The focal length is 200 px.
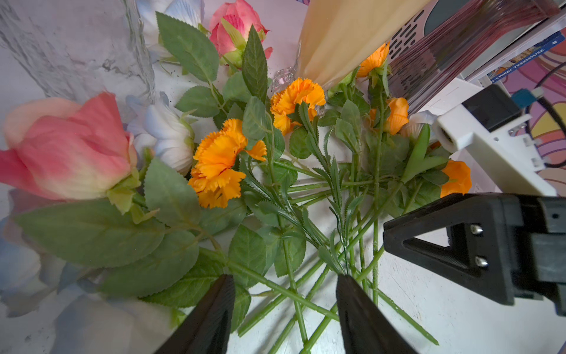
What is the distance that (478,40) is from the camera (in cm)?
26.7

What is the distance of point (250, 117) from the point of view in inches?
6.70

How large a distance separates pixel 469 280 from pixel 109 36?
295 millimetres

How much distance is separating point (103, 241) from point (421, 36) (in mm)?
558

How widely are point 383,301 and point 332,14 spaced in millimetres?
299

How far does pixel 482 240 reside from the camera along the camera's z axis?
142 millimetres

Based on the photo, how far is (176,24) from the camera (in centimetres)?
16.3

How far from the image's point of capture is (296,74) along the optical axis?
26.0 cm

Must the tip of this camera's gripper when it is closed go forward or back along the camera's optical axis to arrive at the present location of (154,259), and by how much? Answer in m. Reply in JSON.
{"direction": "forward", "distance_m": 0.033}

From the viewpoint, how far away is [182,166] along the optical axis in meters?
0.160

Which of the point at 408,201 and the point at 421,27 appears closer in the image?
the point at 408,201

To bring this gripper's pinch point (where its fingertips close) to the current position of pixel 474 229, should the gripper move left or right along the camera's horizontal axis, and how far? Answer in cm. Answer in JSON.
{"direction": "right", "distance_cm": 14.2}

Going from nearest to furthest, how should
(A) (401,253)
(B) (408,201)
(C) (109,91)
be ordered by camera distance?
1. (C) (109,91)
2. (A) (401,253)
3. (B) (408,201)

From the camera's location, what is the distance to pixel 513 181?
6.09 inches

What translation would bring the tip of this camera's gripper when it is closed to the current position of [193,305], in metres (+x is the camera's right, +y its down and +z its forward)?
(-0.059, 0.031, 0.035)

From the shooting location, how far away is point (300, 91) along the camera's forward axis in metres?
0.226

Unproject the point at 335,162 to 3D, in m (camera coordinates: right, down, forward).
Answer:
(0.056, -0.012, 0.215)

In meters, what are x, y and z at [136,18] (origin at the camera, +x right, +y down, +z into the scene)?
(-0.099, -0.098, 0.133)

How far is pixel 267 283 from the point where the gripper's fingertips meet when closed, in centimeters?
7.8

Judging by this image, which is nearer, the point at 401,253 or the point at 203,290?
the point at 203,290

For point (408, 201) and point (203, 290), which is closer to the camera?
point (203, 290)

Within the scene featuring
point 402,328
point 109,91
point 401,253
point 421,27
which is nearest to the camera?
point 109,91

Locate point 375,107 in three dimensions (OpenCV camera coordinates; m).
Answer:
(0.164, -0.111, 0.351)

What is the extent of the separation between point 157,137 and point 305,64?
0.177 m

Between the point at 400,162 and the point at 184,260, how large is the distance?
0.314 metres

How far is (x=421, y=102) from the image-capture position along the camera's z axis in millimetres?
346

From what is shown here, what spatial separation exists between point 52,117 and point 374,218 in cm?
30.1
